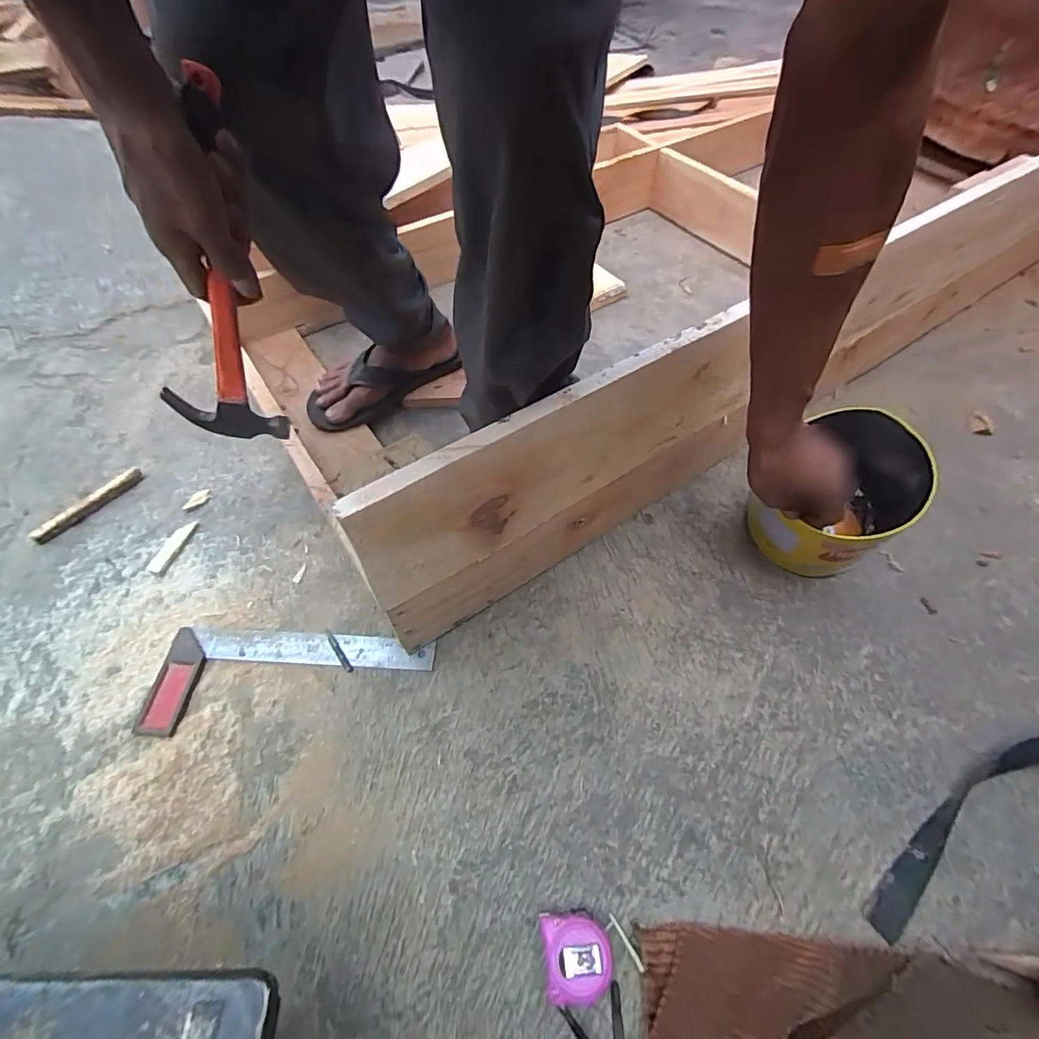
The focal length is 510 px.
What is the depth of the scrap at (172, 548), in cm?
66.3
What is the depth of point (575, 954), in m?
0.415
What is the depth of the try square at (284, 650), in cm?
56.6
